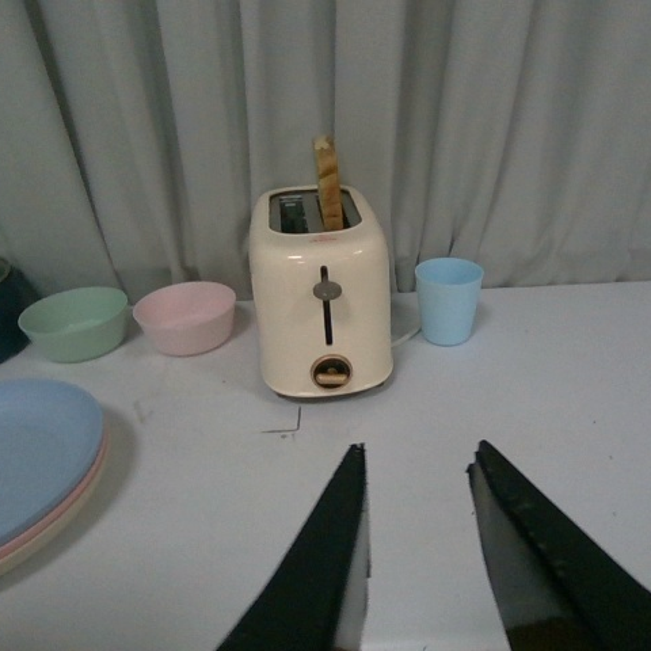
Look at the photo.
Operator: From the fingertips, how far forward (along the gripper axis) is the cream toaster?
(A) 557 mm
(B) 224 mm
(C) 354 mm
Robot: C
